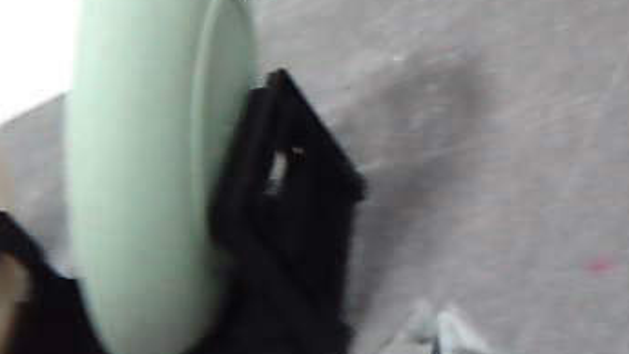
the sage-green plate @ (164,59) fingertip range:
15 cm
